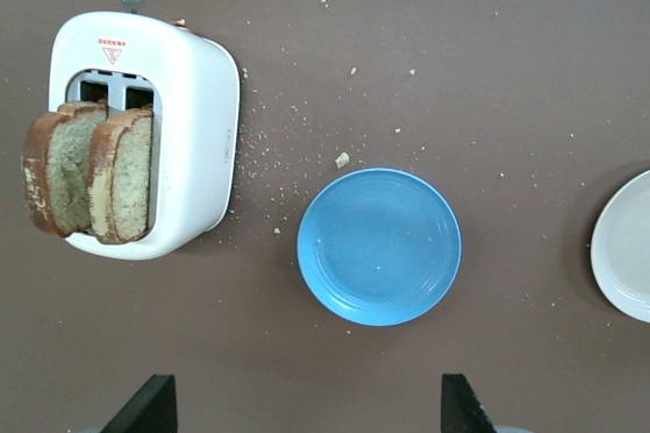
With respect to the gripper tips, the lateral displacement of the blue plate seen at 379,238 is sixty millimetres right.
To reach the toast slice seen at 57,144, the hand has to go left.
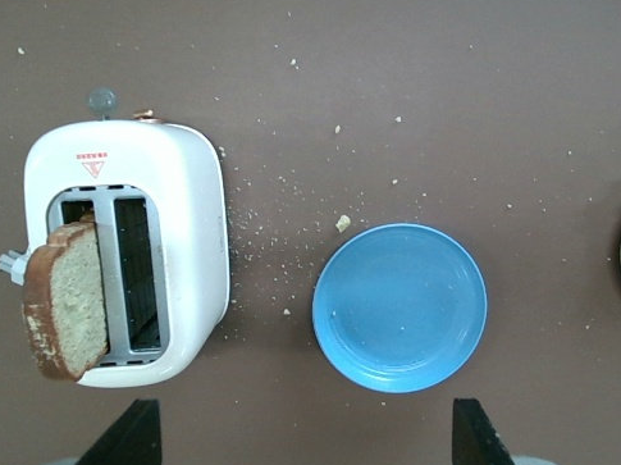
With respect to the gripper tips, the lateral displacement of the blue plate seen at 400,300 is eighty millimetres right.
To reach the white toaster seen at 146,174, the hand has to go left.
